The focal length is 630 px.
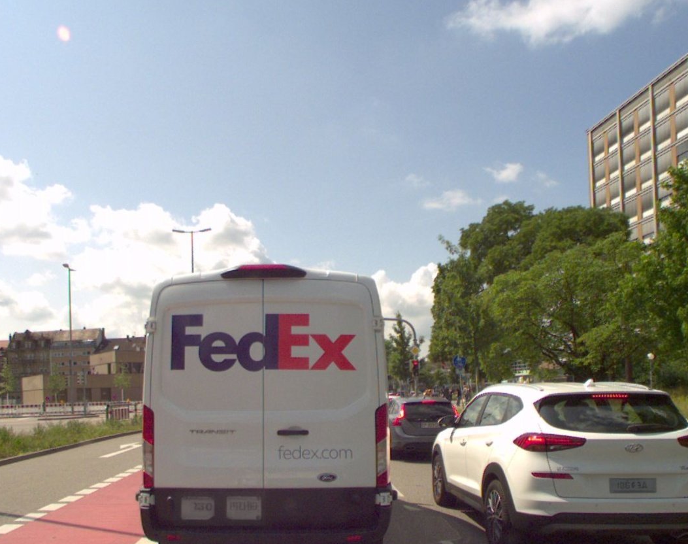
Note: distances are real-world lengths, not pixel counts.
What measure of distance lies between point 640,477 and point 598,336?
2465 cm

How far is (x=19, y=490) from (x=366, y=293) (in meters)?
7.76

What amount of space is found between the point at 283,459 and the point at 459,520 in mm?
3692

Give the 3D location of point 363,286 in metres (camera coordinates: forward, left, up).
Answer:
(5.16, -0.13, -0.13)

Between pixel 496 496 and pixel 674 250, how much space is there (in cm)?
1480

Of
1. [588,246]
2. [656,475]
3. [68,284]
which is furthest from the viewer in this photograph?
[68,284]

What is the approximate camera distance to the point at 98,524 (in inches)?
272

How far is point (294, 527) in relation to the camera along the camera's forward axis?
451cm

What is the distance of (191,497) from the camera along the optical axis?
456cm

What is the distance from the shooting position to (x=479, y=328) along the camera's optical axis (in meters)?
19.6

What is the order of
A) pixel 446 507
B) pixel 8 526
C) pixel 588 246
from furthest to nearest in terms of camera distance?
pixel 588 246 > pixel 446 507 > pixel 8 526

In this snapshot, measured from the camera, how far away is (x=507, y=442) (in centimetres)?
590

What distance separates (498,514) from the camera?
5.82 m

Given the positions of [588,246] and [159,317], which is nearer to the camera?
[159,317]

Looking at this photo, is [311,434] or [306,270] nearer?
[311,434]

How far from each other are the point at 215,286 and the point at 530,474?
3.18 m

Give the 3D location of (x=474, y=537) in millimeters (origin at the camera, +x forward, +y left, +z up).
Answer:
(6561, -1384, -2788)

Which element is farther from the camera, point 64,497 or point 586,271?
point 586,271

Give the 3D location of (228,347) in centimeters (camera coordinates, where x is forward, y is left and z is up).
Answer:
(484, 91, -57)

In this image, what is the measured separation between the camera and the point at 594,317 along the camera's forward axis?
32353mm

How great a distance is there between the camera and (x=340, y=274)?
16.9 ft

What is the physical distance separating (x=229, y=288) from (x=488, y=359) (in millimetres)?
31505

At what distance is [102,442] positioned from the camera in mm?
19322
